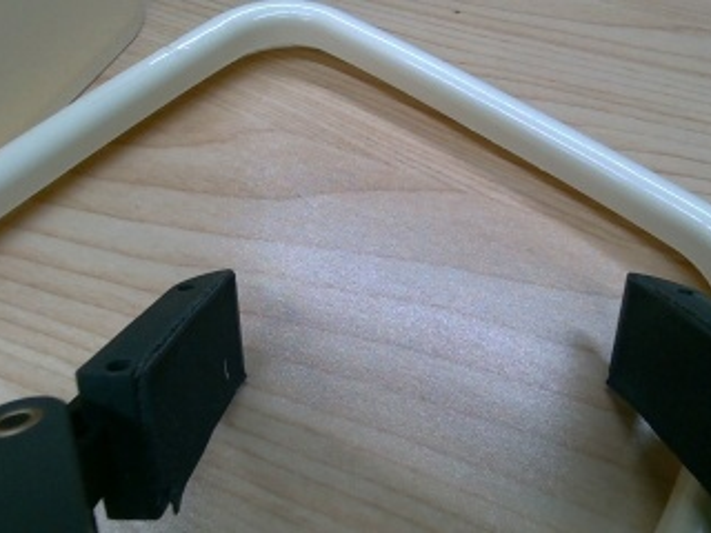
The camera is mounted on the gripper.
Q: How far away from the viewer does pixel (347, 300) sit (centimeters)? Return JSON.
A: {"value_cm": 11.1}
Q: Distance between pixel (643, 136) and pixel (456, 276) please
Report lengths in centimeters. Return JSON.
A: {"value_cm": 7.2}
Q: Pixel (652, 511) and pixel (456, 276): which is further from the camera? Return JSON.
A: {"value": "pixel (456, 276)"}
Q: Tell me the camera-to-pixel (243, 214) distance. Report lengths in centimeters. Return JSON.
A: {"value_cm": 12.4}
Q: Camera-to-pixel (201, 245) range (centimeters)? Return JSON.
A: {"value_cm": 12.1}
